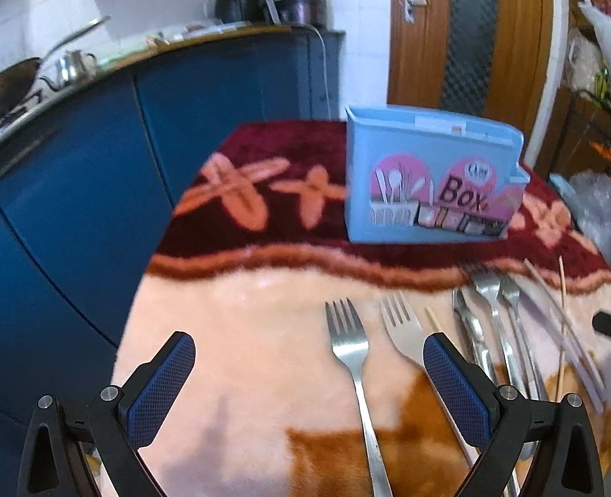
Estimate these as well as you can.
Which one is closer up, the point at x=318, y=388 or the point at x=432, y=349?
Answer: the point at x=432, y=349
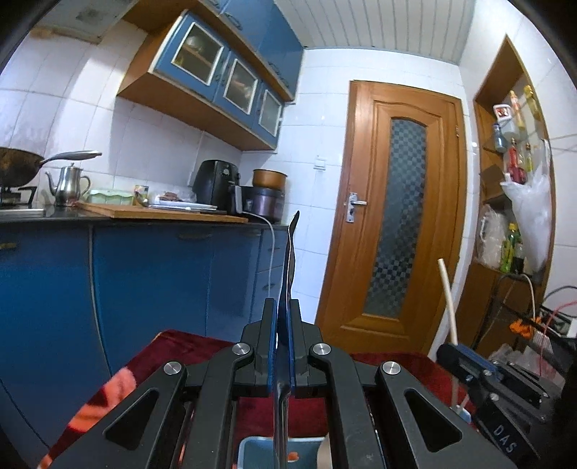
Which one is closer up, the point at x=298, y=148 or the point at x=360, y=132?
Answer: the point at x=360, y=132
